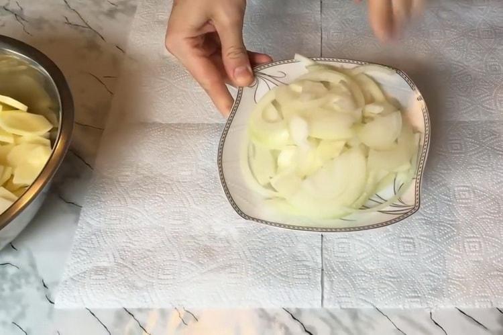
The camera is separated from the white ceramic dish by 645 mm.
From the look of it, the potato slice at column 28, row 154 is 702 mm from the camera.
Relative to the camera, the spot at pixel column 318, row 82 sits at a depth of 687 mm.
The distance between the lens and the spot at pixel column 99, row 19 is 880 mm.
Of the spot at pixel column 471, row 25 and the spot at pixel column 343, row 141, the more remote from the camera is the spot at pixel column 471, row 25.
Straight-line distance, the white ceramic dish at column 284, row 221 to the spot at pixel column 318, row 82: 131 mm.
As the crow flies, the potato slice at column 28, row 154 to the spot at pixel column 343, row 141 is 285 mm.
